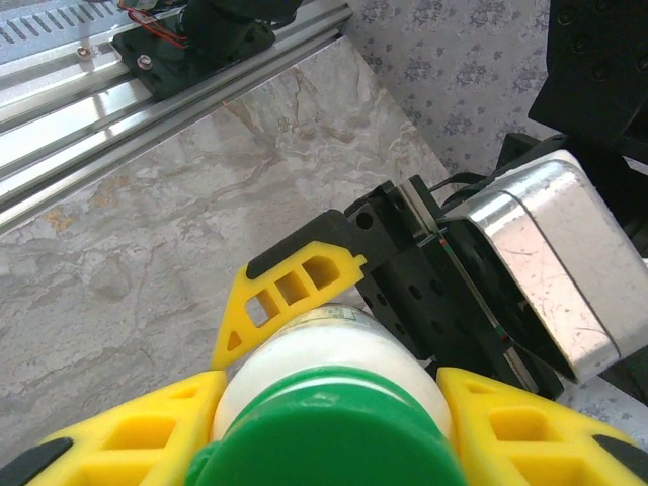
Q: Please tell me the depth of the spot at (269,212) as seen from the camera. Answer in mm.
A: Its depth is about 423 mm.
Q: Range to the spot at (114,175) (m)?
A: Close to 0.338 m.
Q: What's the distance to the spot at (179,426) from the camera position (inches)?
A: About 2.7 in.
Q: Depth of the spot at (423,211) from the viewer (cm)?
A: Estimated at 14.6 cm.
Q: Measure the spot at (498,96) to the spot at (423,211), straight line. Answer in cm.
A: It's about 57.1 cm.
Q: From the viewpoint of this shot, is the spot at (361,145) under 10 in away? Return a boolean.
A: False
